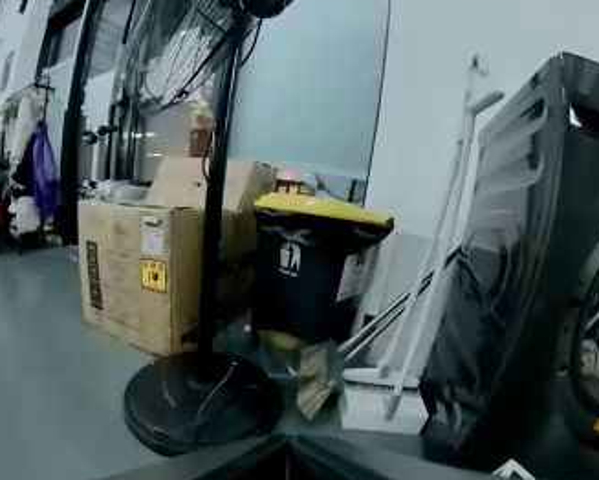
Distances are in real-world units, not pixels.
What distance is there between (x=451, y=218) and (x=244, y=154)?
134.1cm

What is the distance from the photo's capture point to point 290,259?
0.91 m

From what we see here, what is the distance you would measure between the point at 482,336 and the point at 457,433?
0.21m

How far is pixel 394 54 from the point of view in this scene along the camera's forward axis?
1.03 m

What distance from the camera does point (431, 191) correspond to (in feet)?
3.38

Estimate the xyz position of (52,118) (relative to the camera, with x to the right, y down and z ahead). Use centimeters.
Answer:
(-223.2, -125.2, 199.3)

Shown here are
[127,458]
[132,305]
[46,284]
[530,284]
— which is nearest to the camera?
[530,284]

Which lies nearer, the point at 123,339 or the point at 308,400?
the point at 308,400

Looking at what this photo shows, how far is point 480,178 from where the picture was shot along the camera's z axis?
71.7 cm

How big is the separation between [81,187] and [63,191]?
1.66 m

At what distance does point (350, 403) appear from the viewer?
629mm

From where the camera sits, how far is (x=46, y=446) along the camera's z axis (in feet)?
1.14

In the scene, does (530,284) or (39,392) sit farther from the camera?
(39,392)

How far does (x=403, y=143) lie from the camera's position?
105.4 centimetres

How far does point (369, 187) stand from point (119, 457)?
3.807 ft

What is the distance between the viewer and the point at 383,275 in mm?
1078

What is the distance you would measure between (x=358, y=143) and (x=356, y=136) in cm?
4.0

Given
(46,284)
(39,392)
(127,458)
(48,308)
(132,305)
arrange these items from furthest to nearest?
(46,284), (48,308), (132,305), (39,392), (127,458)

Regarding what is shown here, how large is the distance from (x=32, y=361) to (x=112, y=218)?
0.54 meters

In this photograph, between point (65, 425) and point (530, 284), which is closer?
point (530, 284)

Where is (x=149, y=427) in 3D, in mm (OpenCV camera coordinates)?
(-330, 398, 460)

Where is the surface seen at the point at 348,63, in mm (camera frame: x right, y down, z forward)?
(269, -965, 1422)

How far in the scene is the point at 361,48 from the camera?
139.3 centimetres
